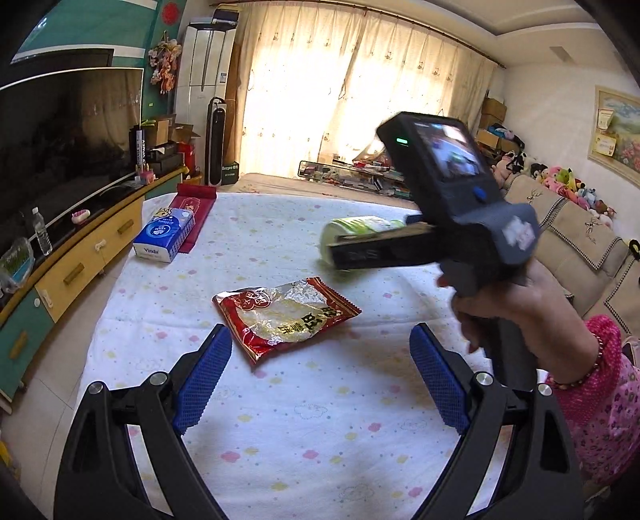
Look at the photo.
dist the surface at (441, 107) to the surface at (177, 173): 109.8 inches.
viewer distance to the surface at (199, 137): 74.6 inches.
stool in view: No.
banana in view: No.
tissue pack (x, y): (164, 236)
